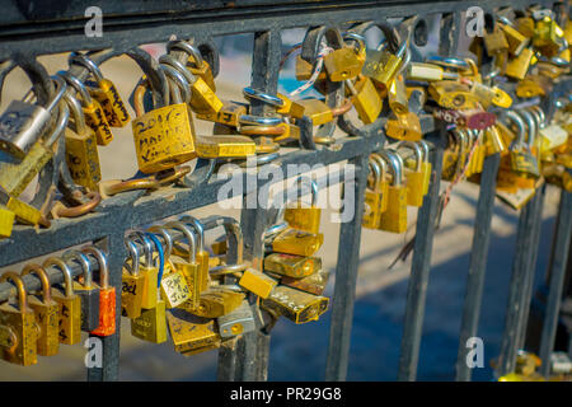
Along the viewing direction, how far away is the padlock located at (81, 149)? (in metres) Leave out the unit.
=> 0.716
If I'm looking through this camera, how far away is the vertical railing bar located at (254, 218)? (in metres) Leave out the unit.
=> 0.866
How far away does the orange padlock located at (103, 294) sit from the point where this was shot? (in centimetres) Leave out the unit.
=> 74.2
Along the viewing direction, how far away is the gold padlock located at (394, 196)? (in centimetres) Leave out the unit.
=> 100.8
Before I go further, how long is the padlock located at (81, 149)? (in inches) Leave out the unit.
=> 2.5
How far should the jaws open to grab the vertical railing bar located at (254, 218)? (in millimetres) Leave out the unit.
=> 18
